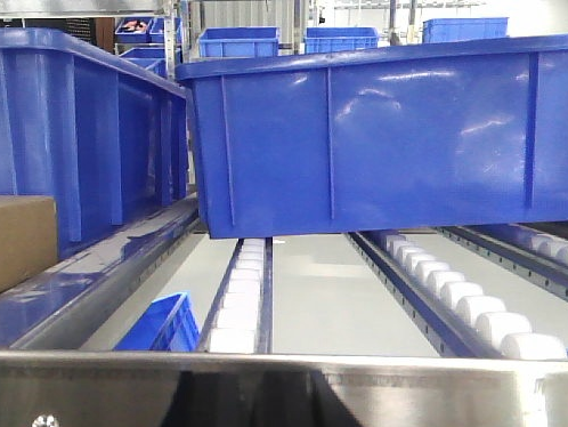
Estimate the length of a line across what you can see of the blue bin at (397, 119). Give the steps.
Physical size ≈ 16.6 cm
Edges: (393, 48), (403, 226)
Apparent size = sqrt((403 - 393)^2 + (226 - 48)^2) = 178 px
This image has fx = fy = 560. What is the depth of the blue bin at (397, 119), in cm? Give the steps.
Distance from the camera = focal length * physical size / apparent size = 560 * 16.6 / 178 = 52.2 cm
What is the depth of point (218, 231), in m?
0.552
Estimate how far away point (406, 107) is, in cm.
52.6
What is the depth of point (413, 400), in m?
0.180
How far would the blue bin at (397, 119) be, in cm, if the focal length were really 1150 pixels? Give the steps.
Distance from the camera = focal length * physical size / apparent size = 1150 * 16.6 / 178 = 107.2 cm
